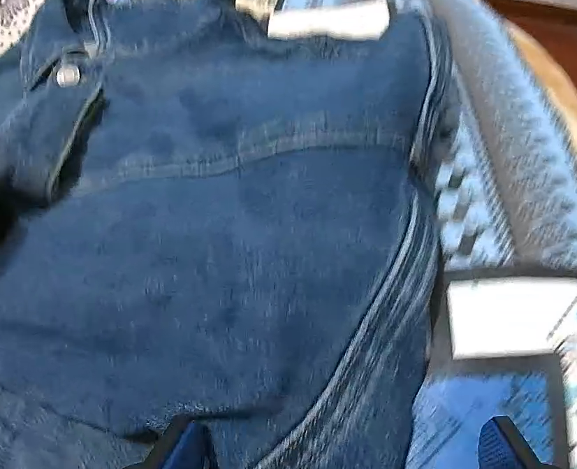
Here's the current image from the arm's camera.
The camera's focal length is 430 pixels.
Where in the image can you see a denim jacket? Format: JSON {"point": [227, 189]}
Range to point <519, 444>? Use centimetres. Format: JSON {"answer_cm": 7.9}
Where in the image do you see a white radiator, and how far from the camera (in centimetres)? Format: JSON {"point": null, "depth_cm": null}
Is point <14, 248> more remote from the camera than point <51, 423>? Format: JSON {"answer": true}
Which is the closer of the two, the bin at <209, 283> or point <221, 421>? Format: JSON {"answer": null}
